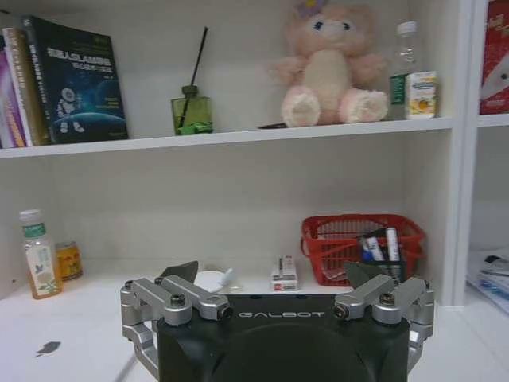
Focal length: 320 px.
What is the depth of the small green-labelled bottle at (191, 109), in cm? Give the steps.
True size ~ 9.5 cm
Opposite edges: (173, 111), (210, 108)
Size in pixels = sqrt((210 - 173)**2 + (111 - 108)**2) = 37 px
Distance from the camera = focal length * true size / size in pixels = 320 * 9.5 / 37 = 82.2 cm
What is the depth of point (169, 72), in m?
0.827
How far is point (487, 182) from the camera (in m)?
0.781
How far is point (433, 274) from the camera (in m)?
0.635
